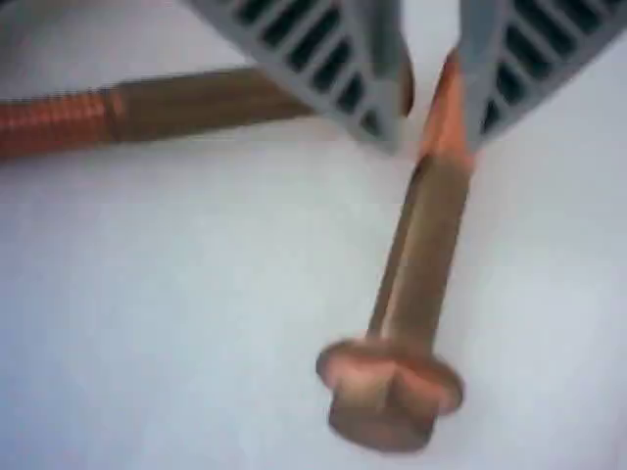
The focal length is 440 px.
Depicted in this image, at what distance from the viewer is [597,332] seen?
15.5cm

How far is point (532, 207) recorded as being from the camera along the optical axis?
0.148 meters

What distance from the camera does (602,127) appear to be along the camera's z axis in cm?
13.9

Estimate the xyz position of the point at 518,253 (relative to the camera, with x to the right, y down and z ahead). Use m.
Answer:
(0.071, 0.006, 0.153)

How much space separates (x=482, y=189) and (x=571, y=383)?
0.259 feet

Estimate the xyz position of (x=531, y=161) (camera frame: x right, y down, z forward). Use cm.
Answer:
(7.1, -2.4, 14.5)

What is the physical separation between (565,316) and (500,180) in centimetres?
5.4

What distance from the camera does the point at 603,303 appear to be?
15.2 centimetres

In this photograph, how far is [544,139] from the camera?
5.60 inches

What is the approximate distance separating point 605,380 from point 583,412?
15 millimetres

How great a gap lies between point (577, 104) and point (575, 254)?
0.160 feet

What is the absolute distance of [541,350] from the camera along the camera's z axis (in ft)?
0.524

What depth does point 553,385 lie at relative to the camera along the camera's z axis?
0.531 feet

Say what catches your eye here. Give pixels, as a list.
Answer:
- bolt [422, 254]

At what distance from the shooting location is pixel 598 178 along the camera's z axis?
14.3 centimetres
